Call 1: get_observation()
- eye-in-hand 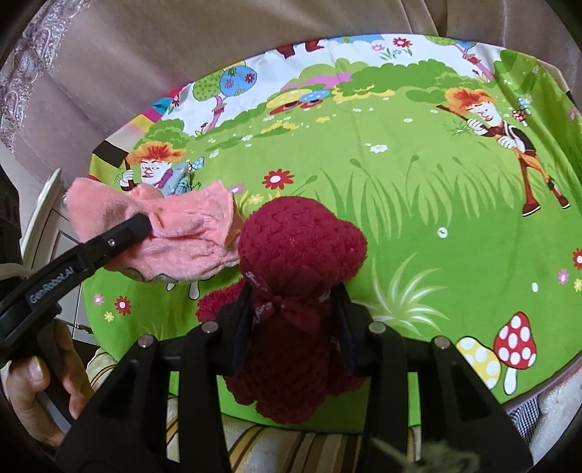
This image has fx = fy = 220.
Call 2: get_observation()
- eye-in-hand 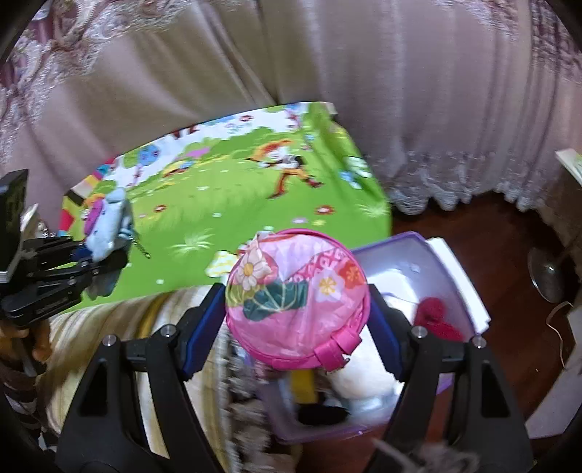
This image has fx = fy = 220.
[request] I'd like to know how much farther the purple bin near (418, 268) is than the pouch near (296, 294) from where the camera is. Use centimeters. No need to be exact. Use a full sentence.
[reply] In this image, the purple bin near (418, 268) is behind the pouch near (296, 294) by roughly 26 cm.
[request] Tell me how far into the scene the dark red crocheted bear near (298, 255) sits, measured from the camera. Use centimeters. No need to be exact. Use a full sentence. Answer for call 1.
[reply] The estimated depth of the dark red crocheted bear near (298, 255) from the camera is 9 cm.
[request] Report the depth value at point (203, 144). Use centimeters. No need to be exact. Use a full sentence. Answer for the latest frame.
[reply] From where the picture was taken, point (203, 144) is about 69 cm away.
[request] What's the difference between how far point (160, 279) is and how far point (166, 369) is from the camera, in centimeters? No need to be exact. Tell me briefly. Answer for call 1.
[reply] The extra depth of point (160, 279) over point (166, 369) is 9 cm.
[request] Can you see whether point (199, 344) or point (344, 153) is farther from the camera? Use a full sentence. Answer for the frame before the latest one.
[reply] In terms of distance to the camera, between point (199, 344) and point (344, 153) the larger belongs to point (344, 153).
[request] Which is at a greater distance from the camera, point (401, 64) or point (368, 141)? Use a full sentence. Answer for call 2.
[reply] Between point (401, 64) and point (368, 141), the more distant from the lens is point (368, 141).
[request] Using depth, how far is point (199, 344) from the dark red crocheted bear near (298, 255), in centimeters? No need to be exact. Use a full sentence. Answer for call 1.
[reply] Going straight from point (199, 344) to the dark red crocheted bear near (298, 255) covers 5 cm.
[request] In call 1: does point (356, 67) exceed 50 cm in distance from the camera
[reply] nope
